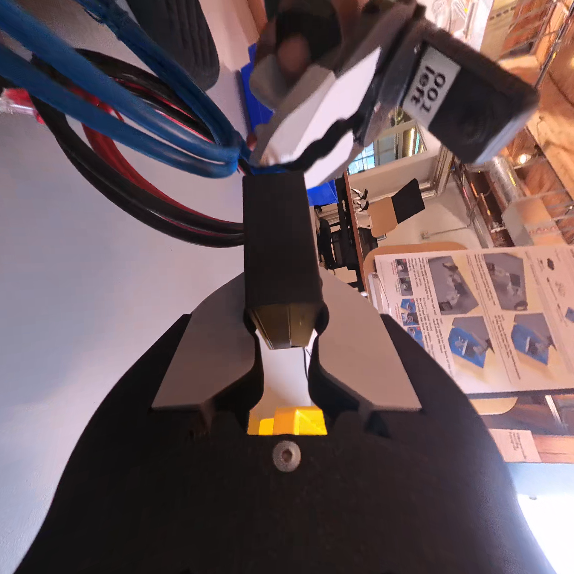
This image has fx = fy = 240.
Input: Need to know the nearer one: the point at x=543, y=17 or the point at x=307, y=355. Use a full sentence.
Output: Between the point at x=543, y=17 and the point at x=307, y=355, the one more in the foreground is the point at x=307, y=355.
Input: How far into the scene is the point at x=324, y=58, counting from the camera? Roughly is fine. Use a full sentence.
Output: The z-distance from the camera to the point at x=324, y=58 is 12 cm.
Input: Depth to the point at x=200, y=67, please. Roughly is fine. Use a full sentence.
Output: The depth at the point at x=200, y=67 is 25 cm.
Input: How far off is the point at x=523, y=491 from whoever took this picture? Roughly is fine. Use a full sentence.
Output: Measured from the camera, the point at x=523, y=491 is 46 cm away.
